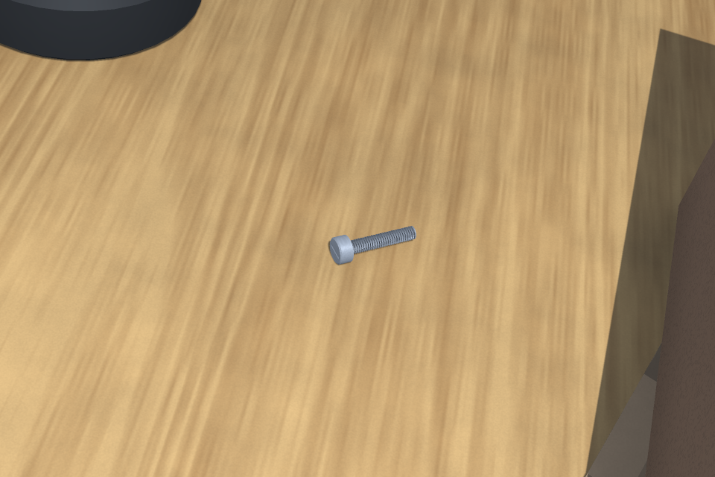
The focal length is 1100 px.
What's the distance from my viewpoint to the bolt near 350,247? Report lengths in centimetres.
Roughly 44.7 cm from the viewpoint.
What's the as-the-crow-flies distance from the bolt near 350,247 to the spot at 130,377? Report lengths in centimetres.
Best guess: 10.3 cm.
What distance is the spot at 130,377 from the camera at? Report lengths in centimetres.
Roughly 40.2 cm.
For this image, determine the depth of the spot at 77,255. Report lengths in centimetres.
Maybe 43.5 cm.
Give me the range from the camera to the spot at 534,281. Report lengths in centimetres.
I'd say 46.5 cm.
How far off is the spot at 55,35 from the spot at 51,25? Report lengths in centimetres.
Looks like 0.5 cm.
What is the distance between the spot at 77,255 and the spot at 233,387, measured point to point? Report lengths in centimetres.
8.6 cm or so.
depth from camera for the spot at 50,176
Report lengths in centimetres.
46.1 cm.
